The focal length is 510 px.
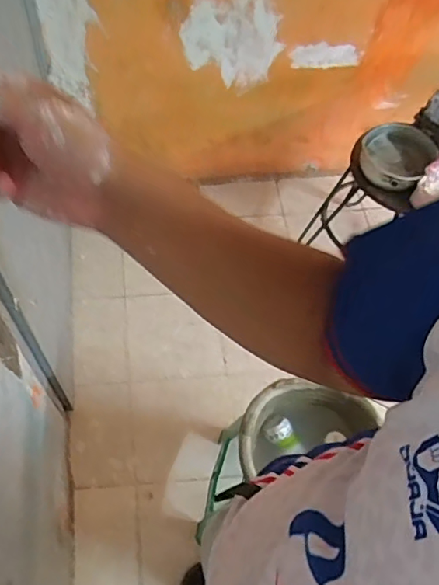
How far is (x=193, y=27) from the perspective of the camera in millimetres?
1404

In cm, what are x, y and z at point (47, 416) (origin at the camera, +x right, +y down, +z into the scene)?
(-41.7, 29.7, 117.4)

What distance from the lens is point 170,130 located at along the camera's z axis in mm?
1730

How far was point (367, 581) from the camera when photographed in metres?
0.240

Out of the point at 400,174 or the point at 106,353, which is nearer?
the point at 400,174

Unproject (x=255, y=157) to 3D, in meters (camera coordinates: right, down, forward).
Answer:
(0.118, -0.495, 1.906)

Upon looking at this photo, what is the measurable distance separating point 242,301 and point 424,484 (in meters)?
0.193

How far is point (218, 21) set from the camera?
1410 millimetres

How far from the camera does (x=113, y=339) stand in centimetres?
158.4

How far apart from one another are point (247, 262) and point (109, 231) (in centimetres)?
10.4

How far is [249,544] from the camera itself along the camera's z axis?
413mm

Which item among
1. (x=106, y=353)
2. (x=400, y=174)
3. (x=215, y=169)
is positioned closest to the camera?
(x=400, y=174)

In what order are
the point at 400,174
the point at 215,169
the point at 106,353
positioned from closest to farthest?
the point at 400,174 < the point at 106,353 < the point at 215,169

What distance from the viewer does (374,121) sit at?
181.8 cm

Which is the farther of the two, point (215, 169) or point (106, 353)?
point (215, 169)

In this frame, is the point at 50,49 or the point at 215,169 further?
the point at 215,169

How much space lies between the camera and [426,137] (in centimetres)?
139.2

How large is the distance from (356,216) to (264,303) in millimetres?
1557

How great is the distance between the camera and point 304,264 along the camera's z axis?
40.3 centimetres

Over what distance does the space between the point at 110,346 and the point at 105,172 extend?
130.7 cm

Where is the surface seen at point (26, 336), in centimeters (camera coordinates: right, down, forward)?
(-39.1, 8.7, 97.9)

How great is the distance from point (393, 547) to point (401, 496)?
0.021 meters

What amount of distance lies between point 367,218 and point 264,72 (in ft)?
2.018
